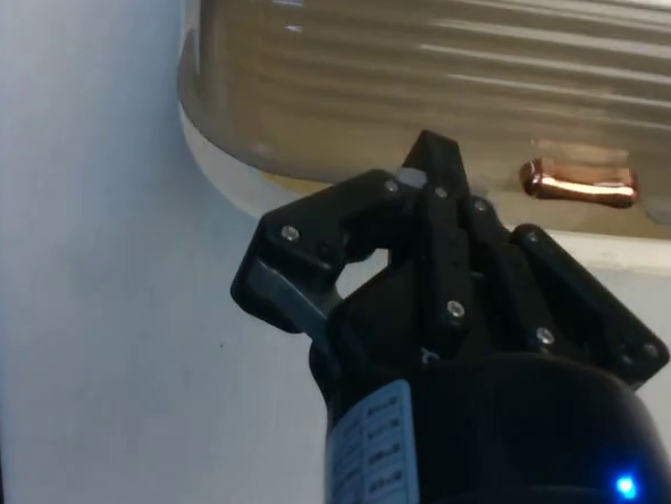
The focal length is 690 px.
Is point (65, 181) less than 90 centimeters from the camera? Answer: yep
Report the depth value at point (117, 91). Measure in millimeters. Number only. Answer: 486
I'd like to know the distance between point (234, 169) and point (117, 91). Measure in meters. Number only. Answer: 0.169
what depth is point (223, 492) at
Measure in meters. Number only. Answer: 0.586
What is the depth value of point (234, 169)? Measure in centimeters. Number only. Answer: 36.6
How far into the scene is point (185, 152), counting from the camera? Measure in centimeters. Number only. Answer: 49.9
